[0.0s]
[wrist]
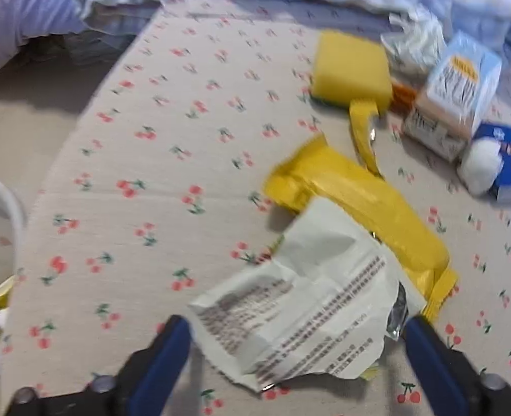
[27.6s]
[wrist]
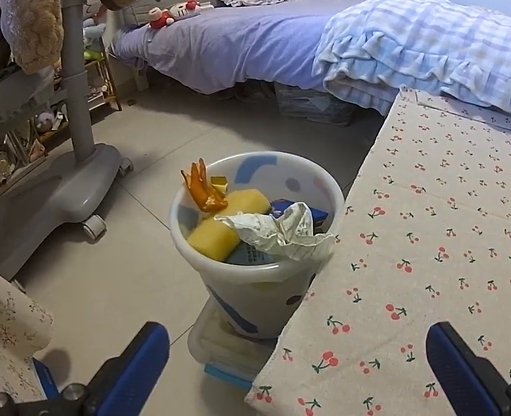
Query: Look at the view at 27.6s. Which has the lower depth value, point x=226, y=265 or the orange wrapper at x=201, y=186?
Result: point x=226, y=265
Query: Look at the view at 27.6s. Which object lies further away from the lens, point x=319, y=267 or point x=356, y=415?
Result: point x=319, y=267
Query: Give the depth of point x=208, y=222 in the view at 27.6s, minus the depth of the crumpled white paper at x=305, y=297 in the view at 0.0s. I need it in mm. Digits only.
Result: 196
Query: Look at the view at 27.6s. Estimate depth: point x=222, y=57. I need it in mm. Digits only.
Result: 960
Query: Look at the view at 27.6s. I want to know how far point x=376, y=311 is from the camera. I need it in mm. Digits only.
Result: 207
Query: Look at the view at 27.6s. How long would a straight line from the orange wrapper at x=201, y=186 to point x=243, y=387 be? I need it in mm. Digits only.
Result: 257
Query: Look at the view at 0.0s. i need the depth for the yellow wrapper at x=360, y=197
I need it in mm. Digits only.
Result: 159
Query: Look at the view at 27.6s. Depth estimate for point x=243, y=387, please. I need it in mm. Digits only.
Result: 353
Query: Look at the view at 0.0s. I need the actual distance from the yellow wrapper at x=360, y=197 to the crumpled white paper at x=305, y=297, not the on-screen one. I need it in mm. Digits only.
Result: 64
